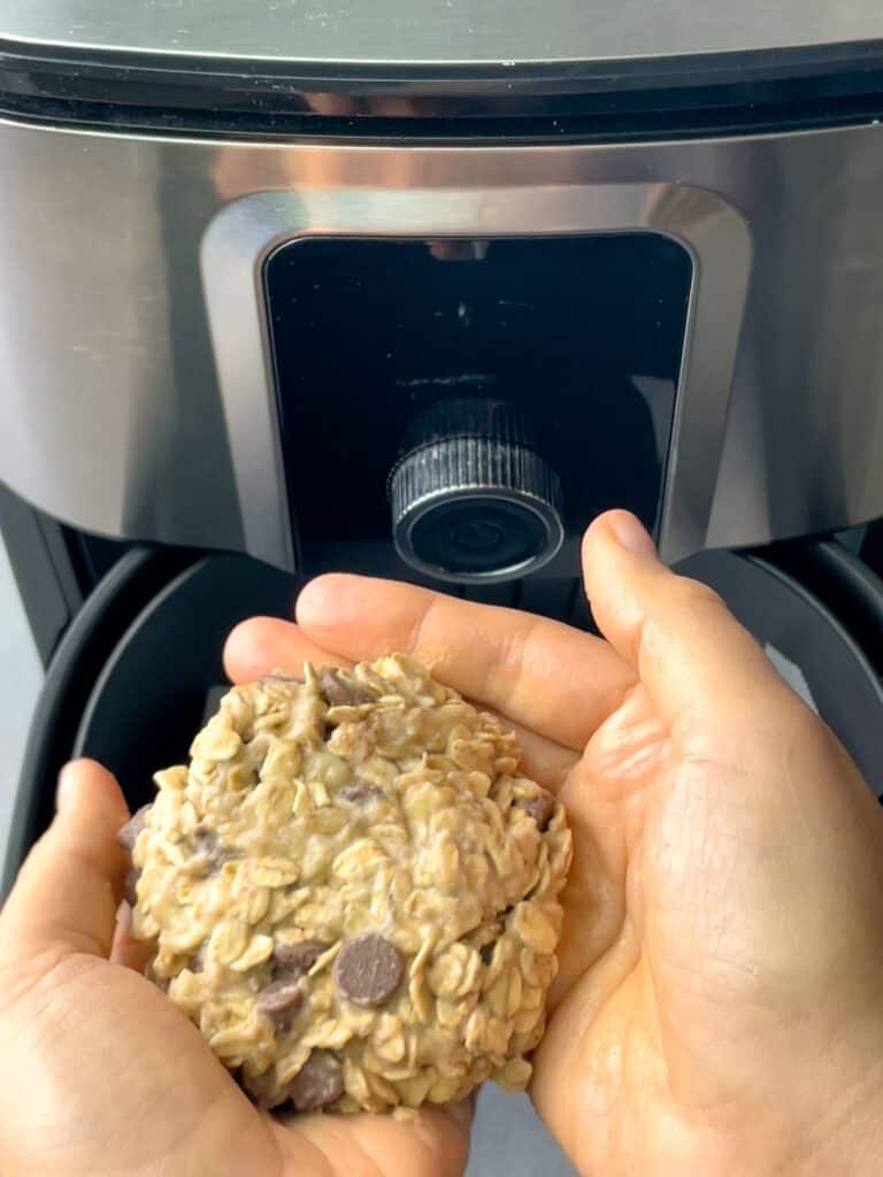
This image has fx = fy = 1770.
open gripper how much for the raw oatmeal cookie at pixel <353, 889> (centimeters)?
roughly 9.0 cm

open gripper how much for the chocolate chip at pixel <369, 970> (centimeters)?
roughly 1.4 cm

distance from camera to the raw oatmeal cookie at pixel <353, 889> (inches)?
Looks like 14.4 in.

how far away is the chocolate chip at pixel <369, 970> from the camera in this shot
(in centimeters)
I'd say 35.5 cm.

